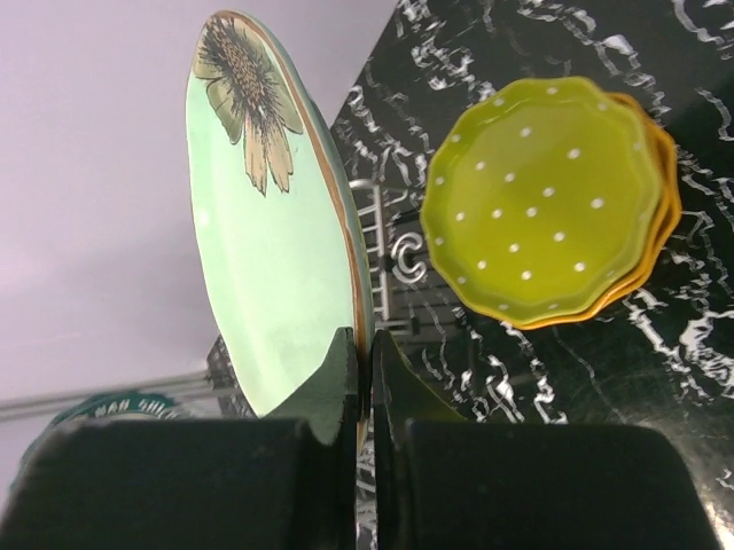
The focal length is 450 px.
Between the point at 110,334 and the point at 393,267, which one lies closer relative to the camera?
the point at 393,267

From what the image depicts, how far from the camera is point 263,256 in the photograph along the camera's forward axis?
21.9 centimetres

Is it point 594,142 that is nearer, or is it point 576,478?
point 576,478

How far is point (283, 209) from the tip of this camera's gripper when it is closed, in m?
0.072

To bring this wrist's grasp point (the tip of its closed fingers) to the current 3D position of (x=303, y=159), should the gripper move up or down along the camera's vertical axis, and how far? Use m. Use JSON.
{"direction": "up", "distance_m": 0.062}

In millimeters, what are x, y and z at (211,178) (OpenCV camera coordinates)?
(-88, -56, 247)

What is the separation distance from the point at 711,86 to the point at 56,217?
712 mm

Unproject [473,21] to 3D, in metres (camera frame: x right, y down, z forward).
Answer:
(0.107, -0.273, 0.469)

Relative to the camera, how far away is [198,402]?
106.5cm

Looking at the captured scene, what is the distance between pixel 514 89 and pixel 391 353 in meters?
0.325

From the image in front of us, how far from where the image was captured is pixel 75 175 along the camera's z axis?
0.553 m

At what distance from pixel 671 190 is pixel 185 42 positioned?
49.2 cm

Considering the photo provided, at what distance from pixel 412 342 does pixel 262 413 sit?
0.320 metres

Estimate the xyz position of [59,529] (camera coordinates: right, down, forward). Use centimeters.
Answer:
(-2.0, 1.6, 2.9)

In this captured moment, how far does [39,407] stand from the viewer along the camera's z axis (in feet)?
2.877

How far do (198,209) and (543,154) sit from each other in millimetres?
267

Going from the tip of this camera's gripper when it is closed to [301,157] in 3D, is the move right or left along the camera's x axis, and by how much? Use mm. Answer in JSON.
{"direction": "left", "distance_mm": 24}

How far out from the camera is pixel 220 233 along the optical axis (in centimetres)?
25.7

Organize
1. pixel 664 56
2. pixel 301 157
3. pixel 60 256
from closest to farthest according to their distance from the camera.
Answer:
pixel 301 157, pixel 664 56, pixel 60 256

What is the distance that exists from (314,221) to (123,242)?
24.21 inches

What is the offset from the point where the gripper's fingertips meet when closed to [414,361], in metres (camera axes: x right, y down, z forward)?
(0.053, 0.078, 0.389)

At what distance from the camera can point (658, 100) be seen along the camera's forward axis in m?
0.338

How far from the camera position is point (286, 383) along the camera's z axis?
8.69 inches

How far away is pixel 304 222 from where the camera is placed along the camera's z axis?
173 mm

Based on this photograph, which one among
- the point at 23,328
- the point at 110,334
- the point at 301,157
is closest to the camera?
the point at 301,157

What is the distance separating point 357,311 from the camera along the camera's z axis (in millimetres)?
129

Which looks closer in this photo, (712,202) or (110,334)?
(712,202)
